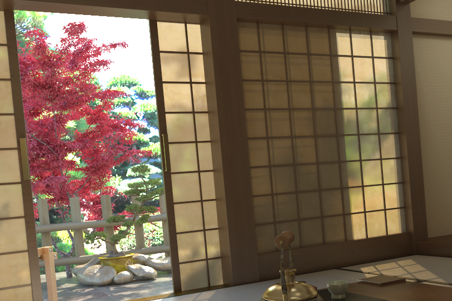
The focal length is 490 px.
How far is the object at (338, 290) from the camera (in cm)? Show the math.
Edges: (327, 286), (348, 286)
Physical span ~ 7.3 cm
Span in the image = 348 - 327 = 21 px
Distance from the camera = focal length * physical span / span in the image = 490 * 7.3 / 21 = 170.3 cm
